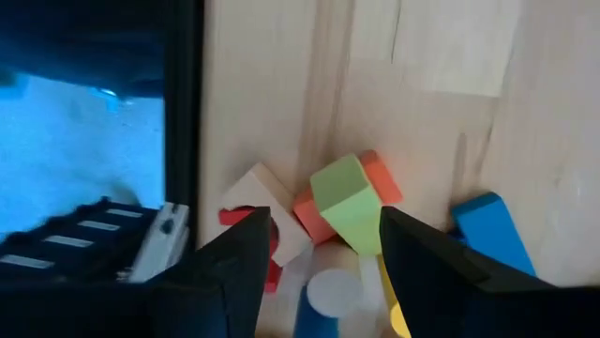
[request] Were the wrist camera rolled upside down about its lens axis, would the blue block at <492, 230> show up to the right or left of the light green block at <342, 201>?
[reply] left
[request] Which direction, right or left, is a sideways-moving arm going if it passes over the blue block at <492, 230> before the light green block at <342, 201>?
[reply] left
